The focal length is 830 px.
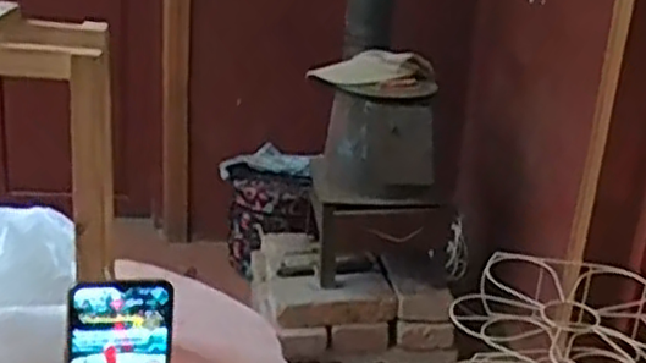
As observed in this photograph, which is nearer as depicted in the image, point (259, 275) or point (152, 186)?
point (259, 275)

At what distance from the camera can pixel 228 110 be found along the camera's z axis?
6.232 feet

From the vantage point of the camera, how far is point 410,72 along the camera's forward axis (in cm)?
151.7

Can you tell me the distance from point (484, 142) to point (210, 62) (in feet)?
2.037

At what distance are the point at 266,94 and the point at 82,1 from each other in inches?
18.40

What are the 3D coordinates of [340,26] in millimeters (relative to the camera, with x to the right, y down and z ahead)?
(36, -311, 1676)

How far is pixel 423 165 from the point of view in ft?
4.740

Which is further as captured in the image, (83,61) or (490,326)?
(490,326)

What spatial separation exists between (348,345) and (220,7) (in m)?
0.750

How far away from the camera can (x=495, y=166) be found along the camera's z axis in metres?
1.650

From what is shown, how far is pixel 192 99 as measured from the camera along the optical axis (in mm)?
1906

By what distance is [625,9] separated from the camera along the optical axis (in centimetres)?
112.9

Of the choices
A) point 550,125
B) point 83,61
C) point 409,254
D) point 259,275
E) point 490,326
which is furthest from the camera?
point 259,275

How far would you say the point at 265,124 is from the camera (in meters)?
1.892

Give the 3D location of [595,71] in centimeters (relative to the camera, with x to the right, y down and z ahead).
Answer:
(41.5, -16.8, 123.3)

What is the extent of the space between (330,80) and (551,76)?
394 mm

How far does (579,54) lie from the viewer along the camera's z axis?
1.304 m

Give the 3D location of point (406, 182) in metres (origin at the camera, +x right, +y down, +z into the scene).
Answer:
(0.147, 0.002, 1.454)

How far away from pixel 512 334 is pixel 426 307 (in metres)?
0.343

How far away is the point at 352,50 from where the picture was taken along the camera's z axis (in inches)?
66.94

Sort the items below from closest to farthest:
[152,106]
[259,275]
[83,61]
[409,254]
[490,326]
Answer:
[83,61]
[490,326]
[409,254]
[259,275]
[152,106]

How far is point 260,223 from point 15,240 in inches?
40.59

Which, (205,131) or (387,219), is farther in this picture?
(205,131)
